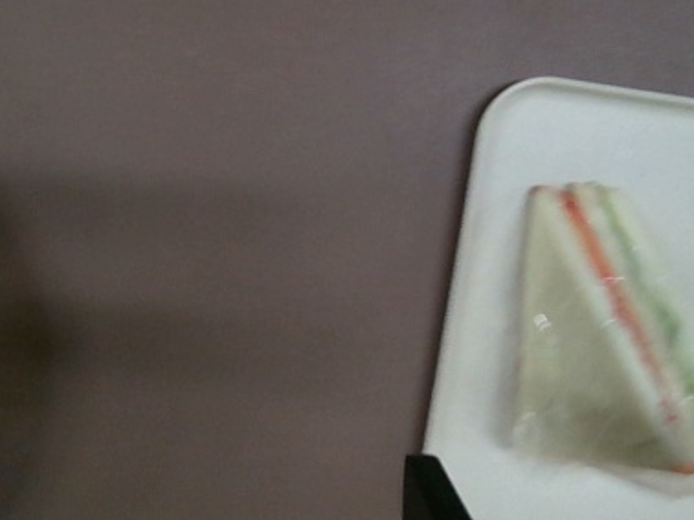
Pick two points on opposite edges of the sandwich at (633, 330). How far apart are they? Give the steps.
Actual size ≈ 12.8 cm
Edges: (627, 468), (639, 231)
Apparent size = √((639 - 627)² + (468 - 231)²) = 237 px
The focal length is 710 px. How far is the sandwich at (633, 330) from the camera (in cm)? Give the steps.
Distance from the camera = focal length · actual size / apparent size = 710 · 12.8 / 237 = 38.3 cm
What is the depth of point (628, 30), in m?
0.378
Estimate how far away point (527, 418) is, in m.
0.388
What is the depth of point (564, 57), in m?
0.379
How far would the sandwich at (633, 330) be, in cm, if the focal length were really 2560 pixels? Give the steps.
Distance from the camera = focal length · actual size / apparent size = 2560 · 12.8 / 237 = 138.3 cm
